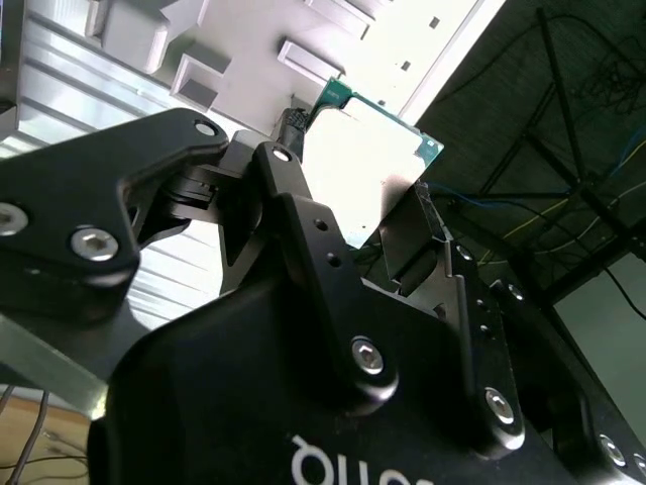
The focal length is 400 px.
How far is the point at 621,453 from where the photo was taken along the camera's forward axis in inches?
3.40

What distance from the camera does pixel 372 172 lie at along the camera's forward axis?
0.482ft

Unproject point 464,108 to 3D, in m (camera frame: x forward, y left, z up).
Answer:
(1.184, -0.428, 0.393)

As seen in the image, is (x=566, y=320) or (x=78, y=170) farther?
(x=566, y=320)

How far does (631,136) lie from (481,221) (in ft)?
1.687

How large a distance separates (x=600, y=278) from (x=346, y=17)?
3.877ft

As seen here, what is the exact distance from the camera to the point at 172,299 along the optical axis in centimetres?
53.7

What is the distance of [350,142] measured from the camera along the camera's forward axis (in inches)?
5.52

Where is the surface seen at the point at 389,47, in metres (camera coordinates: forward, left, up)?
(0.344, -0.059, 0.167)

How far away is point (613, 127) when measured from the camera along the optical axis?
1.228m

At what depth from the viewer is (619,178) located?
52.26 inches

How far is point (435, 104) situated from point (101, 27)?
1.036 metres

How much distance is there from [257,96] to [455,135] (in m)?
1.015

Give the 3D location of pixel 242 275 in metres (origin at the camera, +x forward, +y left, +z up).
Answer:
(0.103, 0.020, -0.009)

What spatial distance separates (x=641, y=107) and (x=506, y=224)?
0.518 meters

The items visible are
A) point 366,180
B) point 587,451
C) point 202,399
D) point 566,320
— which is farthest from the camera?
point 566,320

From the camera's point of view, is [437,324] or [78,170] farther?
[437,324]

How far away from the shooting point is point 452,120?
1208 mm

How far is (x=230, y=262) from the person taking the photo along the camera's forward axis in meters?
0.109

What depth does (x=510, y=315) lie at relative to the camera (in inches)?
4.65

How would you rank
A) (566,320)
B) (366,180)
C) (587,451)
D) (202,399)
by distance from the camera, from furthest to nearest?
1. (566,320)
2. (366,180)
3. (587,451)
4. (202,399)

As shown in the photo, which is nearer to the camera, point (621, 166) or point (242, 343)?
point (242, 343)

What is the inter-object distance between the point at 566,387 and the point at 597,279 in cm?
129.5
